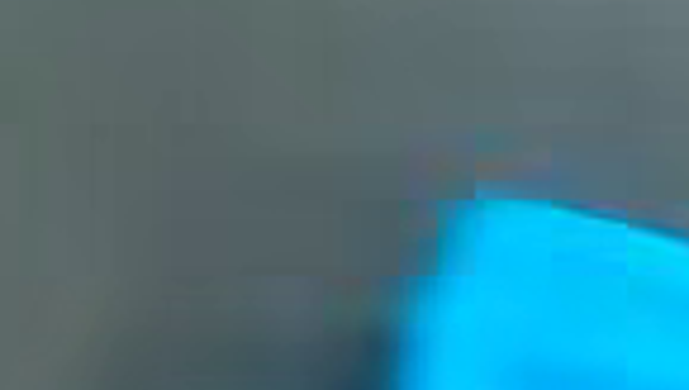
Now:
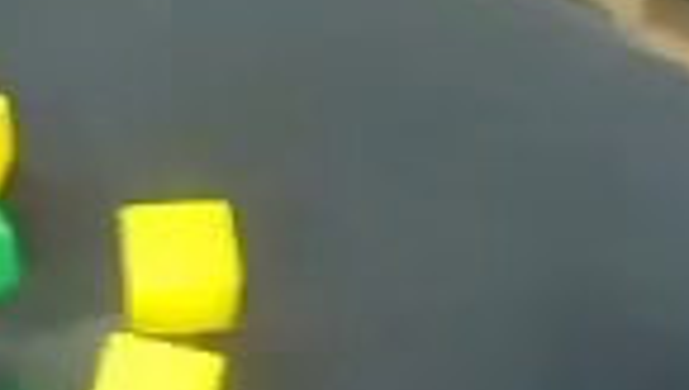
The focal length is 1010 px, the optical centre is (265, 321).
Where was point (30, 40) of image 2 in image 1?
out of view
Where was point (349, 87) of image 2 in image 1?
out of view
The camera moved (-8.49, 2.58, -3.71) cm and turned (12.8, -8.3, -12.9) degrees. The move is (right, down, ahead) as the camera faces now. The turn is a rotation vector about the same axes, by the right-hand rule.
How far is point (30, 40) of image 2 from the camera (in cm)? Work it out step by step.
In image 1: out of view, so can't triangulate
Depth ~ 36.8 cm
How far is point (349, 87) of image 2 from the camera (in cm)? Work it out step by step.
In image 1: out of view, so can't triangulate
Depth ~ 37.0 cm
